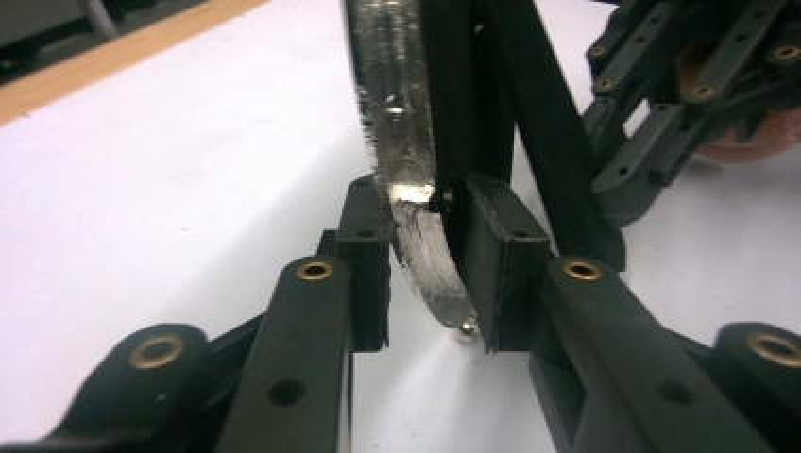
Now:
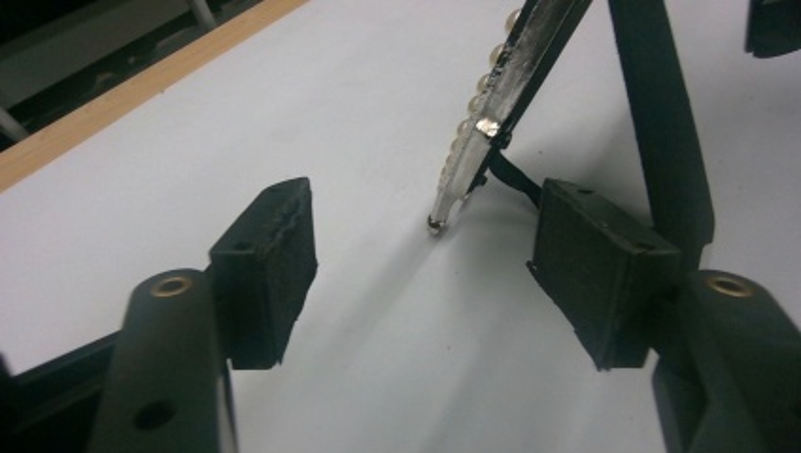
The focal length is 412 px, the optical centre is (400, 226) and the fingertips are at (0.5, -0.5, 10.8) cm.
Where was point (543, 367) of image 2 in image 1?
out of view
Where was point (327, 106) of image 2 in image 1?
[238, 145]
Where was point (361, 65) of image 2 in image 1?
[276, 99]
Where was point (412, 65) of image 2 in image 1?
[331, 103]
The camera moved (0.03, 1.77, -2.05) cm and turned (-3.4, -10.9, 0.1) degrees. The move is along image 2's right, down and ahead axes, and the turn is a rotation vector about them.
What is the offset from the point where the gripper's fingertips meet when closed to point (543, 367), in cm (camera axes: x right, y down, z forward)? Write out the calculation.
In image 1: out of view, so can't triangulate
Estimated depth ≈ 15.4 cm
Right of the camera = (x − centre x) × depth / focal length = (543 − 400) × 15.4 / 412 = 5.3 cm
Down from the camera = (y − centre y) × depth / focal length = (367 − 226) × 15.4 / 412 = 5.3 cm
From the fingertips = (right, down, depth) − fingertips = (5.3, 5.3, 15.4) − (0.5, -0.5, 10.8) = (4.8, 5.8, 4.6) cm
If I closed now, would that point be between the fingertips? no
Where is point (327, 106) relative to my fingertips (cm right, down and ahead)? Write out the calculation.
In image 1: (238, 145)
Lens distortion: small
Without the rotation = (238, 145) rotated by (3.4, 10.9, -0.1) degrees = (322, 125)
Shift in y = 125 − 106 = 19 px
Pixels from centre = 125 − 226 = -101 px
Depth = (focal length × move down − pixels from centre × move ahead) / shift = (412 × 1.77 − (-101) × (-2.05)) / 19 = (729.24 − 207.05) / 19 = 522.19 / 19 = 27.5 cm
Right of the camera = (x − centre x) × depth / focal length = (327 − 400) × 27.5 / 412 = -4.9 cm
Down from the camera = (y − centre y) × depth / focal length = (106 − 226) × 27.5 / 412 = -8.0 cm
From the fingertips = (right, down, depth) − fingertips = (-4.9, -8.0, 27.5) − (0.5, -0.5, 10.8) = (-5.4, -7.5, 16.7) cm
If I closed now, would that point be between the fingertips? no
